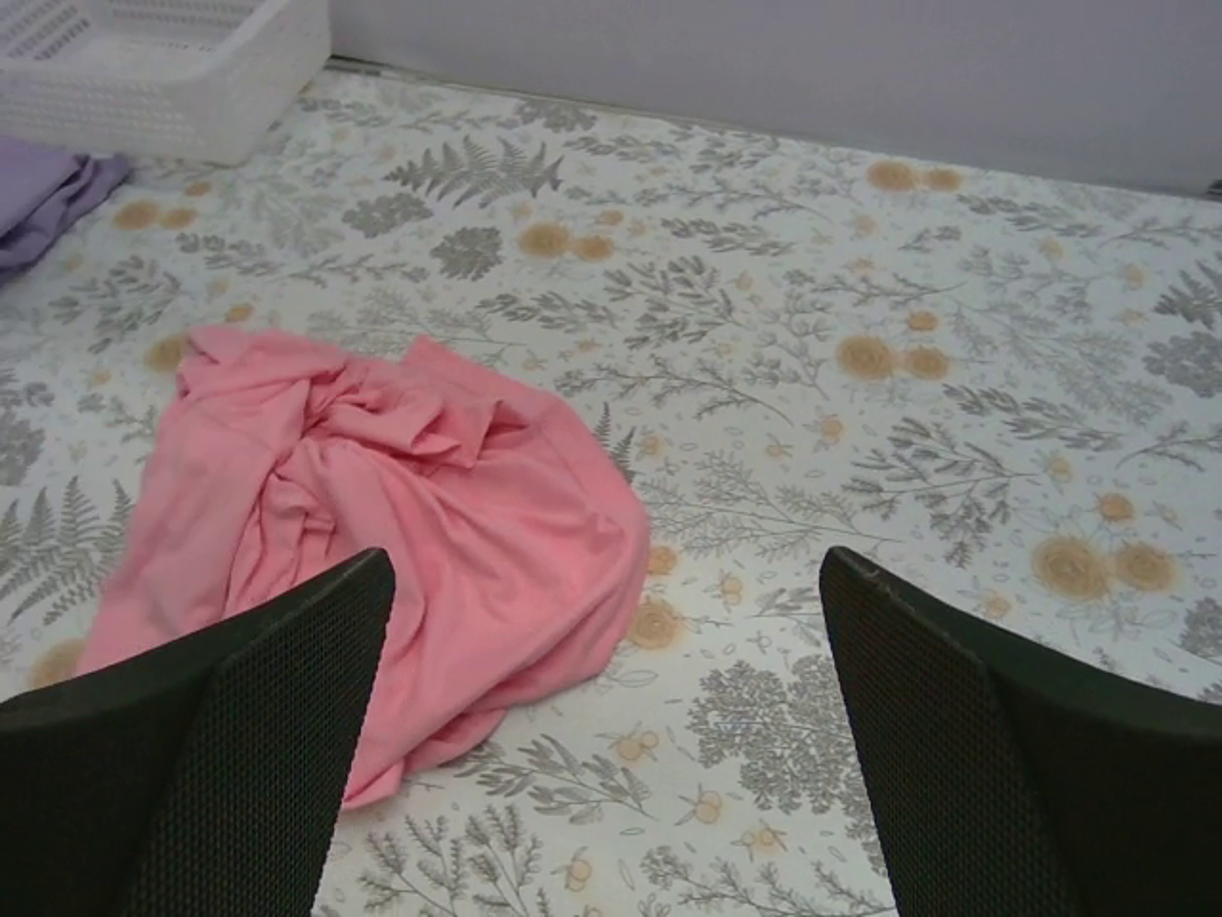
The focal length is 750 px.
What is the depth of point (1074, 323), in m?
0.519
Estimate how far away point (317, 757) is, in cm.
11.0
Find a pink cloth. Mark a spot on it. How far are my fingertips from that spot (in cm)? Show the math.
Where the fingertips would meet: at (604, 563), depth ≈ 14.9 cm
Pink cloth: at (302, 453), depth ≈ 42.9 cm
Forward = object depth − fingertip depth = 42.9 − 14.9 = 28.0 cm
Right of the fingertips ≈ -17.6 cm
Down from the fingertips ≈ -2.7 cm
Total distance = √(forward² + right² + down²) = √(28.0² + (-17.6)² + (-2.7)²) = 33.2 cm
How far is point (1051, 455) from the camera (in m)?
0.462
